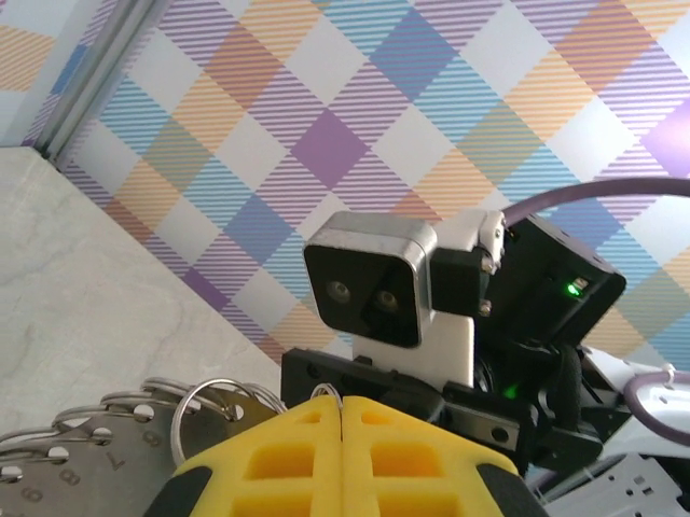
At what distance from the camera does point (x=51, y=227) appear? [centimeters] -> 54.0
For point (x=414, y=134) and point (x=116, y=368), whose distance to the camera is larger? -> point (x=414, y=134)
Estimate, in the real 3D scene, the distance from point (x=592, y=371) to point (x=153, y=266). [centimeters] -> 57.3
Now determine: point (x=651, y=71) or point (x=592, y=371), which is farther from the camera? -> point (x=651, y=71)
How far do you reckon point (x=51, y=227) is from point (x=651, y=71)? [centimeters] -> 81.2
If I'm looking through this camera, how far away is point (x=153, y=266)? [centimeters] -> 63.3
